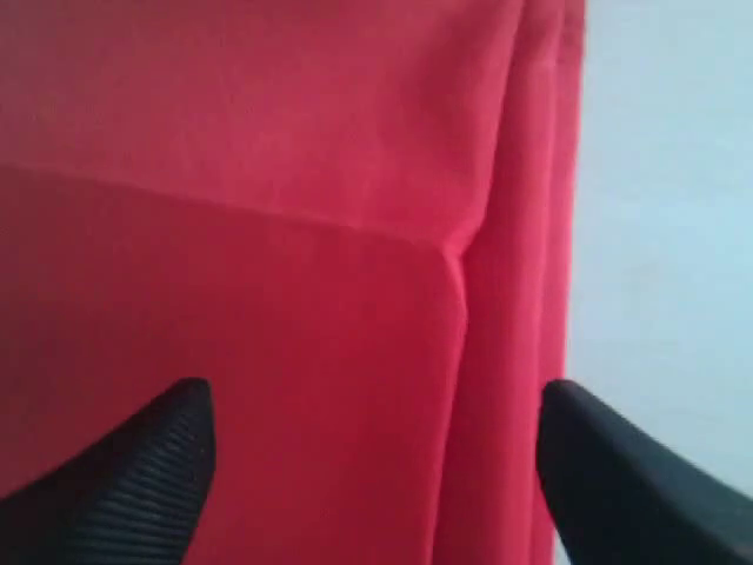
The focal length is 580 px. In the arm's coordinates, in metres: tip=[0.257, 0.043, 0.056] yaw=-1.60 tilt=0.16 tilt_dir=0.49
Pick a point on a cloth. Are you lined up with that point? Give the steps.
Cloth: at (234, 175)
Spot straight below the gripper: (392, 322)
Error right in the picture ≈ -0.050 m
Error up in the picture ≈ 0.044 m
Picture right, in the arm's axes = (cos(yaw), sin(yaw)) = (cos(-1.60), sin(-1.60)) = (-0.029, -1.000)
Picture up, in the arm's axes = (-sin(yaw), cos(yaw)) = (1.000, -0.029)
Move = error right * picture right + error up * picture up = -0.050 * (-0.029, -1.000) + 0.044 * (1.000, -0.029) = (0.045, 0.049) m
Target = tip + move = (0.257, 0.043) + (0.045, 0.049) = (0.302, 0.092) m
Length of the move = sqrt(0.045^2 + 0.049^2) = 0.067 m
Lined up (within 0.02 m)? 0.067 >= 0.02, so no
